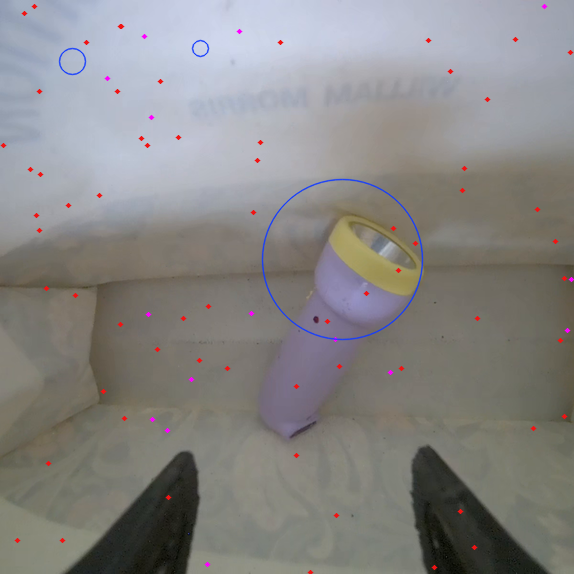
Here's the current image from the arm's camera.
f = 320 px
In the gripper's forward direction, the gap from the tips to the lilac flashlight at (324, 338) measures 7 cm.
